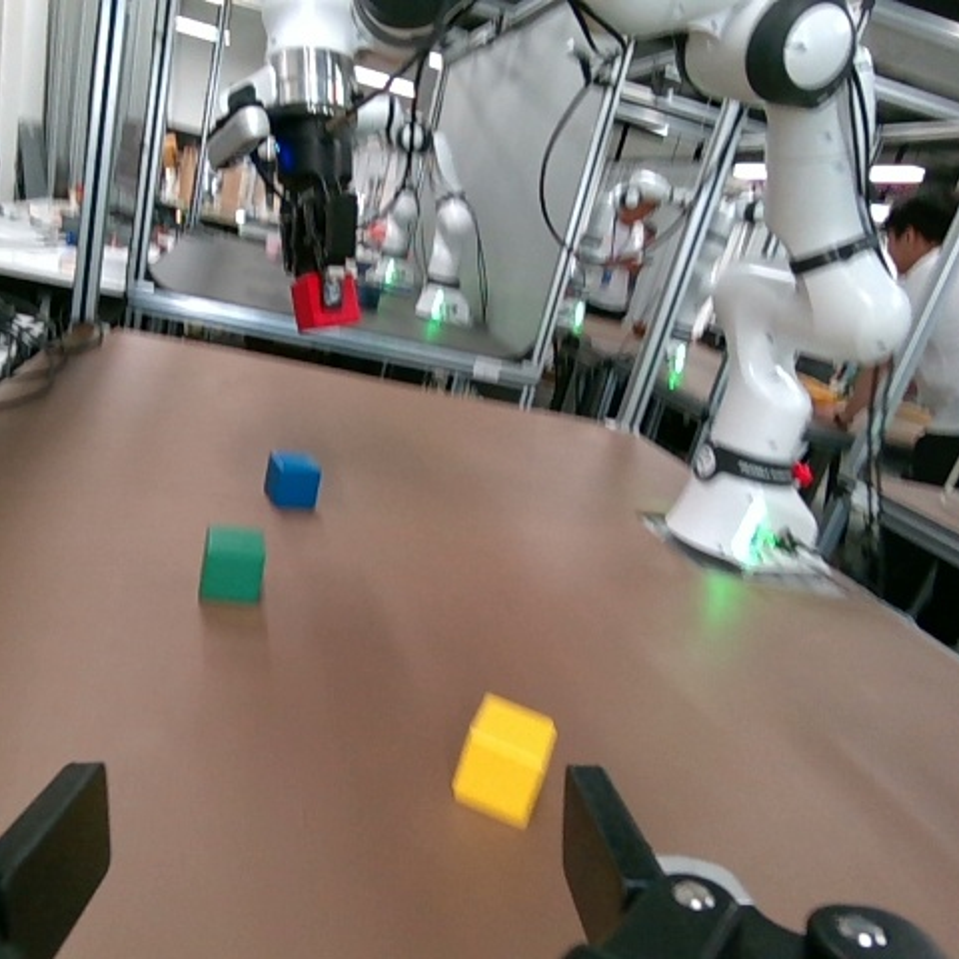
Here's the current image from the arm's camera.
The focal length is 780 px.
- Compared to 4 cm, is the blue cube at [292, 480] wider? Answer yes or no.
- Yes
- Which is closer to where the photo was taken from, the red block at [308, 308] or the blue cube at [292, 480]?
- The red block
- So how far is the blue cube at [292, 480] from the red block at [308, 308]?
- 24.3 cm
